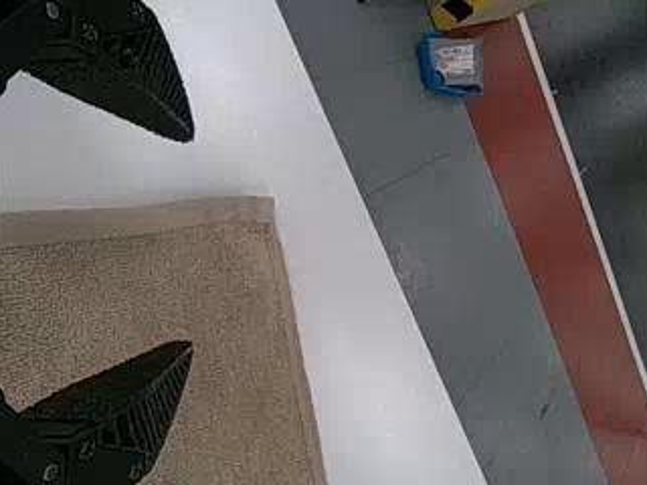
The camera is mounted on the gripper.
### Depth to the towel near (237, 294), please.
27.3 centimetres.

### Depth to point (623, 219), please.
283.6 centimetres.

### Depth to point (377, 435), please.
31.8 centimetres.

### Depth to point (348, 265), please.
32.8 centimetres.

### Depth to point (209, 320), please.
26.1 centimetres.

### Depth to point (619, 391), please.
234.8 centimetres.

